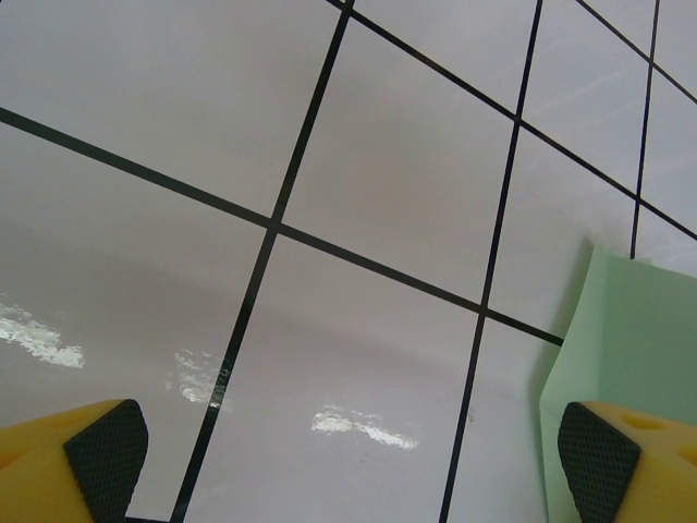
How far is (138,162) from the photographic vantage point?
13.7 centimetres

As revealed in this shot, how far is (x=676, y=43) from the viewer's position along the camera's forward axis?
0.967ft

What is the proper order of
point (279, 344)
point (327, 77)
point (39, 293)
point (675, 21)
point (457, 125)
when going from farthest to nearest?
point (675, 21) → point (457, 125) → point (327, 77) → point (279, 344) → point (39, 293)

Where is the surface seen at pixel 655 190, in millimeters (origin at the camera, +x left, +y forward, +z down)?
(-189, 261, -45)

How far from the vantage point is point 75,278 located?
12.5cm

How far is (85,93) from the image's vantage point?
0.133 meters

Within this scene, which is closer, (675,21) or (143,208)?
(143,208)

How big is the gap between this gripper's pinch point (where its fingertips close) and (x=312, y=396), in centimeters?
6.0

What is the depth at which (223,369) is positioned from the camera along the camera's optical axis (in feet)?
0.459

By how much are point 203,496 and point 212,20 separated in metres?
0.161

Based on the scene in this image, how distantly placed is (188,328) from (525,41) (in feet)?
0.720

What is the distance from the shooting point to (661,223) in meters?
0.260

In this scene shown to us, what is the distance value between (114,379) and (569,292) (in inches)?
7.98

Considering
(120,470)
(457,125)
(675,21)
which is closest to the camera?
(120,470)

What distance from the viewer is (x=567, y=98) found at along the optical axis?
0.235m

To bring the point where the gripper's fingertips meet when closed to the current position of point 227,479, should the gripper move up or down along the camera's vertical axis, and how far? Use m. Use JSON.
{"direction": "down", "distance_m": 0.034}

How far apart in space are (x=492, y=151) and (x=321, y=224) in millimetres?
98

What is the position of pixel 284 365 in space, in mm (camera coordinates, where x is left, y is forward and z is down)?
(21, 149, 35)

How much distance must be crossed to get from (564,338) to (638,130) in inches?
5.83

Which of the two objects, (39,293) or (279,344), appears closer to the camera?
(39,293)

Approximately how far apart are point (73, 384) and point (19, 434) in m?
0.050

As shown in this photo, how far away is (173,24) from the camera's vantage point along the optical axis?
147 mm

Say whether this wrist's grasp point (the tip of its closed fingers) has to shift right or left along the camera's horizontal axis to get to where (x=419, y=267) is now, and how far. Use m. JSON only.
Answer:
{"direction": "right", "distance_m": 0.029}

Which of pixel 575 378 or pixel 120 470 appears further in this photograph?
pixel 575 378

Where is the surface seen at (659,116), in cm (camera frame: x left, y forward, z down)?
(-20.1, 27.4, -9.5)

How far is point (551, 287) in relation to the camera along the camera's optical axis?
211 mm

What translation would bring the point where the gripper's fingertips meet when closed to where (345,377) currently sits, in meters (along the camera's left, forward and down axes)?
(0.002, 0.064, 0.007)
